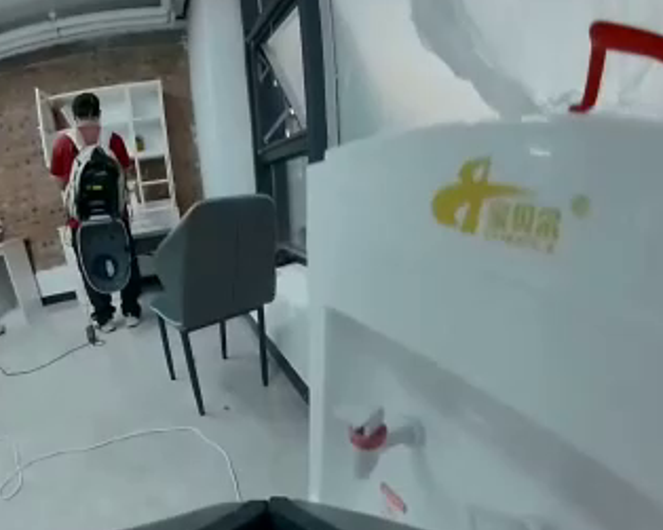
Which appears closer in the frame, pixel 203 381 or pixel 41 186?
pixel 203 381

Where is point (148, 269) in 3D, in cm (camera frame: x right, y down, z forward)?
(-193.9, -1.9, 308.0)

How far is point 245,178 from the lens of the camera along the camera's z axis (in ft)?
7.699

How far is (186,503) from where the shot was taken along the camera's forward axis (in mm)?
705

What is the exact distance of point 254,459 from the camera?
920 millimetres

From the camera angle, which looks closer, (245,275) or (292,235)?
(245,275)

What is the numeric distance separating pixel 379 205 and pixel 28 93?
12.611 ft

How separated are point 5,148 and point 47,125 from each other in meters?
0.546

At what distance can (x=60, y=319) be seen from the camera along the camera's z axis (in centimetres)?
214.8

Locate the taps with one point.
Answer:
(368, 429)

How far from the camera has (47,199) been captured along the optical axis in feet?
8.026

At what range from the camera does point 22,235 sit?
2351 millimetres

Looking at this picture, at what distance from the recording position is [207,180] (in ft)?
8.970

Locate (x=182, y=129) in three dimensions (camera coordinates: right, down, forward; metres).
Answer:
(-1.423, -1.422, 2.967)

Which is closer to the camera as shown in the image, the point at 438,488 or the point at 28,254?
the point at 438,488

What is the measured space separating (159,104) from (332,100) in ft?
7.087

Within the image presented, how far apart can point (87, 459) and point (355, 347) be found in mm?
1223

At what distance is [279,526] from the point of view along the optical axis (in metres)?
0.078
